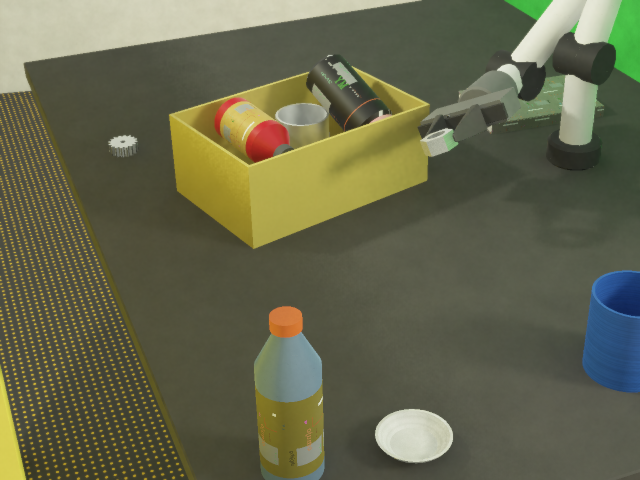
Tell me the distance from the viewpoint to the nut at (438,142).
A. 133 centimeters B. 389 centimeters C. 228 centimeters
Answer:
A.
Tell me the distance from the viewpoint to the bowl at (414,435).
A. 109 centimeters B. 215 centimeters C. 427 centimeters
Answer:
A.
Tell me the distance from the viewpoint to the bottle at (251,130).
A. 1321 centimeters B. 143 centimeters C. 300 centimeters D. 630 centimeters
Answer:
B.
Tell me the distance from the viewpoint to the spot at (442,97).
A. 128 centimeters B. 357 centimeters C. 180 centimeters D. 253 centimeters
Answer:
C.
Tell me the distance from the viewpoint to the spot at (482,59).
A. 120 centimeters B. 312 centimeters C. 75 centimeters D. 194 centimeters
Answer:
D.
